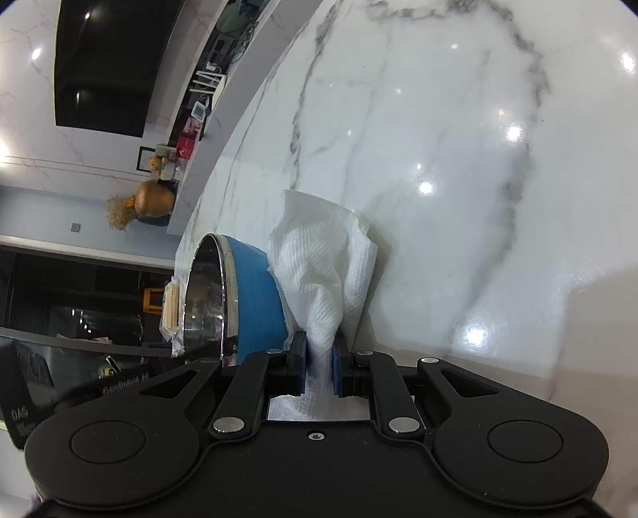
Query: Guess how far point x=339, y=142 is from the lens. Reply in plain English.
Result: Estimated at 0.196m.
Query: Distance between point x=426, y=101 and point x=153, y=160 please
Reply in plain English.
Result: It comes to 2.262m.
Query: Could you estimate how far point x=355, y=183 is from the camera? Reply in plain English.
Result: It's about 0.176m away.
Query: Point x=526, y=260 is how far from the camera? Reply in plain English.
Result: Estimated at 0.089m.
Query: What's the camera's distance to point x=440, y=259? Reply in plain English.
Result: Approximately 0.122m.
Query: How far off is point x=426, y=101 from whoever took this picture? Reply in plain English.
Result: Depth: 0.134m.
